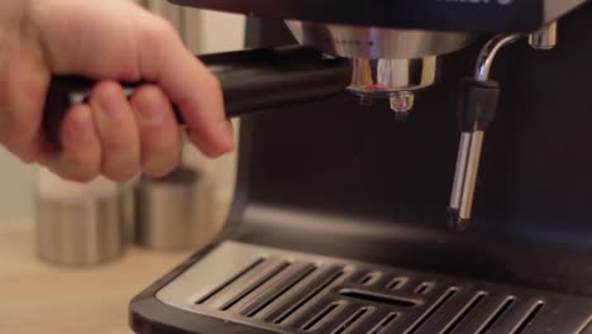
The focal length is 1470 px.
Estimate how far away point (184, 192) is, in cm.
113.0
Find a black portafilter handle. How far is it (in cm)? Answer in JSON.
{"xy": [235, 81], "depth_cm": 72.1}
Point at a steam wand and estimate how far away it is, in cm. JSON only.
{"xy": [480, 119], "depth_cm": 77.0}
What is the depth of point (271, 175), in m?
0.997
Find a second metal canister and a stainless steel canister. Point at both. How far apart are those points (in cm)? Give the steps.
Second metal canister: at (173, 211), depth ≈ 113.8 cm
Stainless steel canister: at (79, 220), depth ≈ 109.6 cm
Gap in the image plane ≈ 6.7 cm
Depth gap = 113.8 - 109.6 = 4.2 cm
Straight-line distance = √(gap in the image plane² + depth gap²) = √(6.7² + 4.2²) = 7.9 cm
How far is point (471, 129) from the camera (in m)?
0.776
